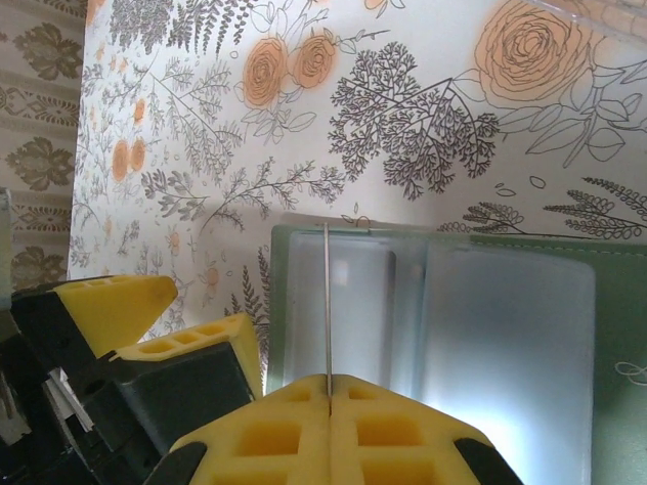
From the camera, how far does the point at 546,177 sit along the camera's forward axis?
5.02 inches

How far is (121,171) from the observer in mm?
374

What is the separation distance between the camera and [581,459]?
11.7cm

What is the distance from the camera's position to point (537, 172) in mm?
129

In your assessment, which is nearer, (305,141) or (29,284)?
(305,141)

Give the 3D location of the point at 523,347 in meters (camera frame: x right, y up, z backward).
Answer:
(0.065, -0.034, -0.129)

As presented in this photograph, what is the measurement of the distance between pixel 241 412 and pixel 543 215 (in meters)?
0.11

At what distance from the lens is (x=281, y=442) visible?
2.85 inches

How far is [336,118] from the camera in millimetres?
191

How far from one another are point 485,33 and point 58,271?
0.59 m

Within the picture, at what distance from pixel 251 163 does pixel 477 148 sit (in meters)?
0.14

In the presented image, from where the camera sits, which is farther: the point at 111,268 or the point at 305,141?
the point at 111,268

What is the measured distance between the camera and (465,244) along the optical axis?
14.2 centimetres

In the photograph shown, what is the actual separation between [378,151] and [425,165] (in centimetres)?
2.4

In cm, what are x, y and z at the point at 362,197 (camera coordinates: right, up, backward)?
(1.7, 2.0, -17.8)

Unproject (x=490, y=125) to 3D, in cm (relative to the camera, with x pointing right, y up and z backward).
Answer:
(5.9, 4.1, -14.0)

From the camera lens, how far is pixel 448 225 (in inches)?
5.94

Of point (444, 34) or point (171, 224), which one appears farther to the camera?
point (171, 224)

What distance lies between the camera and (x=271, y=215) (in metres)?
0.22

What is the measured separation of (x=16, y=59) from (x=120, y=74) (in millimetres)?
210

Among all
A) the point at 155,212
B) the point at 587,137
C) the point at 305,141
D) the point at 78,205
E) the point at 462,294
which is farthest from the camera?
the point at 78,205

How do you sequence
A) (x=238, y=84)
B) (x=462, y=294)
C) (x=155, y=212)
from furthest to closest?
(x=155, y=212), (x=238, y=84), (x=462, y=294)

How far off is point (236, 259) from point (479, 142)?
0.506 feet
